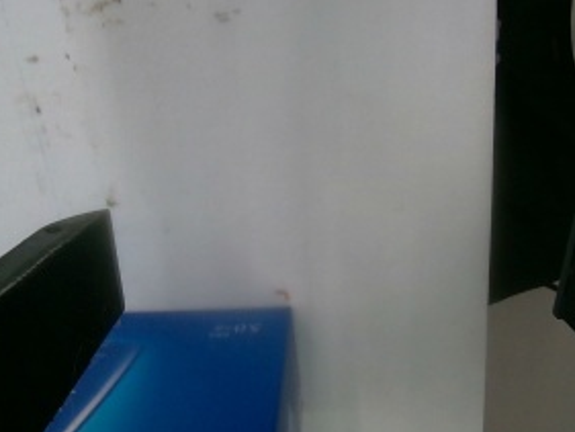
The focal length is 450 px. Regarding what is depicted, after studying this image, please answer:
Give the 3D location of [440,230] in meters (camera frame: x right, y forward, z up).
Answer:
(0.104, 0.300, -0.010)

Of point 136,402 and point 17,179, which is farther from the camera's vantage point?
point 17,179

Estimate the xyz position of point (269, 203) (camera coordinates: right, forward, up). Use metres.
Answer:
(-0.012, 0.303, 0.008)

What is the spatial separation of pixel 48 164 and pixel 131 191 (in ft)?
0.196

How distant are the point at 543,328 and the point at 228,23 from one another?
43.43 inches

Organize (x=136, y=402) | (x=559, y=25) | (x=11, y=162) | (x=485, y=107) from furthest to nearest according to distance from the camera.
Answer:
(x=559, y=25) > (x=11, y=162) > (x=485, y=107) > (x=136, y=402)

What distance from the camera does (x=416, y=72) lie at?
0.886 feet

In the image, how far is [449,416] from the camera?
34.7 centimetres

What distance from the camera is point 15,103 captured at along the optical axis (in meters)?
0.293

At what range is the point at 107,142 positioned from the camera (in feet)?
0.975

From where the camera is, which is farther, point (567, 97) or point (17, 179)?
point (567, 97)

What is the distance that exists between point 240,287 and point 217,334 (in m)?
0.040

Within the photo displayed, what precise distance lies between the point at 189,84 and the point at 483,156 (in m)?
0.194

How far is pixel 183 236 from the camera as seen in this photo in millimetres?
314

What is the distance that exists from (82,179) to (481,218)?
272mm

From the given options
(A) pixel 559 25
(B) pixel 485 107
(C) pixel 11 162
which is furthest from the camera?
(A) pixel 559 25

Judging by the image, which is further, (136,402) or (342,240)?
(342,240)

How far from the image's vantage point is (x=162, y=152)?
0.297 m

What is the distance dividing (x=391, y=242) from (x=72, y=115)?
23.0 centimetres

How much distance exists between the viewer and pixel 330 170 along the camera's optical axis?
0.293 metres

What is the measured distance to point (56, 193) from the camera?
1.019 feet

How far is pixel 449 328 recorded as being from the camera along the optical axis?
0.323 meters

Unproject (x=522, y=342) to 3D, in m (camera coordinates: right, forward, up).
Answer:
(0.579, 1.082, -0.312)
